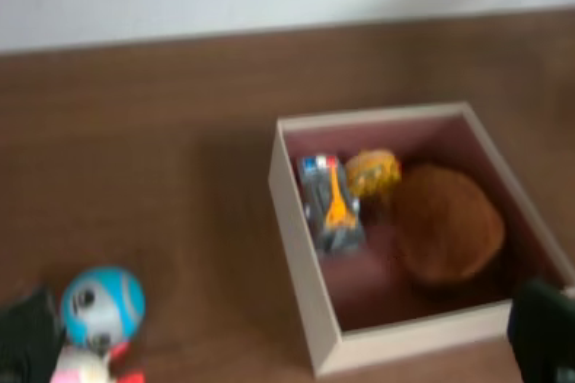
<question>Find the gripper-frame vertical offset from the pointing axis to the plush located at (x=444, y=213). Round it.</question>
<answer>6 in down</answer>
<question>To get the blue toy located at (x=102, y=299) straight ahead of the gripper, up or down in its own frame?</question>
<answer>down</answer>
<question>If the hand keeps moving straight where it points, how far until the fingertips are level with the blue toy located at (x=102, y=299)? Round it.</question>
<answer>7 in</answer>
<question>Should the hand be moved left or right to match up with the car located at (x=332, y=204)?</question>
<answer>right</answer>
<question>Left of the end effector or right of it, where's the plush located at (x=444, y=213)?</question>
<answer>right</answer>
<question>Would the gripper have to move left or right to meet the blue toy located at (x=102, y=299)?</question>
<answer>left</answer>
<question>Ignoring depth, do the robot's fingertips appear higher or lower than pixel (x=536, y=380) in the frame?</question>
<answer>higher</answer>
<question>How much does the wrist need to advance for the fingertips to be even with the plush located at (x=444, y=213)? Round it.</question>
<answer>10 in</answer>
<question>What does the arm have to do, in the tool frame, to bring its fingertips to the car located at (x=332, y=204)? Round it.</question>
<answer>1 in right / 6 in down / 10 in forward</answer>
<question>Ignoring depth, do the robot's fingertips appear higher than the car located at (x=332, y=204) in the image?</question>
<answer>no</answer>
